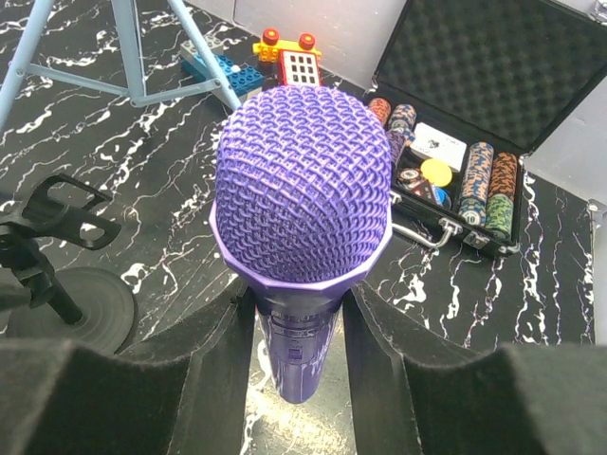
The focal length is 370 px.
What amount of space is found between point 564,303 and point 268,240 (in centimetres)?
60.2

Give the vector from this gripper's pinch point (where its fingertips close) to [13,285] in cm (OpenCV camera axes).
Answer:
(-18.3, 1.5, 8.4)

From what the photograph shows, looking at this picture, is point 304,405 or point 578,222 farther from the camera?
point 578,222

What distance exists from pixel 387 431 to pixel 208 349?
0.04m

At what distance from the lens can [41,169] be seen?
45.7 cm

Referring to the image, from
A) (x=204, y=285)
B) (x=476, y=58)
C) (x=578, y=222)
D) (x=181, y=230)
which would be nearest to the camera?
(x=204, y=285)

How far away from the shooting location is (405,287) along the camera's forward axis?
19.10 inches

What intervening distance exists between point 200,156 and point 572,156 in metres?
0.62

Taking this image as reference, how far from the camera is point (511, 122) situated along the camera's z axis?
61.5 centimetres

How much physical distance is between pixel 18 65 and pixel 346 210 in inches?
17.14

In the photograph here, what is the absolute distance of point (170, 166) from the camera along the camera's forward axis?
50.4 centimetres

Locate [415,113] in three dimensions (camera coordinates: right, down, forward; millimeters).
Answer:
(190, -201, 630)

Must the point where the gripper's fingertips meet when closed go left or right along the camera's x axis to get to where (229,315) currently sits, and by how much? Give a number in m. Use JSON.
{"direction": "left", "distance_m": 0.018}

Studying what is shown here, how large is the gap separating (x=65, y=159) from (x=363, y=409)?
1.687 feet

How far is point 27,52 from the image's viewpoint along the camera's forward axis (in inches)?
14.10

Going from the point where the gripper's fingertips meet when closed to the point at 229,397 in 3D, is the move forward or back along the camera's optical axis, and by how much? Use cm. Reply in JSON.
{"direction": "back", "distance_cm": 5.9}

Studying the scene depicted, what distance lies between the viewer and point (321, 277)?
0.289 feet

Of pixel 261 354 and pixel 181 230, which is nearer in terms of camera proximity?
pixel 261 354

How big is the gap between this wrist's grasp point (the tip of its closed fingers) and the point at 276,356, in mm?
35

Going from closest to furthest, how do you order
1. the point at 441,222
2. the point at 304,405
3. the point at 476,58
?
the point at 304,405, the point at 441,222, the point at 476,58

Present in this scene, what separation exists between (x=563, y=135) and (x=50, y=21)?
87.3cm

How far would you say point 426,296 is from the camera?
485 mm

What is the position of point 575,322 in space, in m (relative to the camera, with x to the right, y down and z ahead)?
(0.382, 0.129, 0.518)

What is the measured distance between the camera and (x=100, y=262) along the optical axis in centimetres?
41.2

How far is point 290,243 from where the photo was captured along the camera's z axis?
80mm

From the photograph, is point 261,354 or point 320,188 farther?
point 261,354

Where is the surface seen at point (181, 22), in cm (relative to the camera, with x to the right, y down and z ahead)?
(-12.7, -21.7, 38.3)
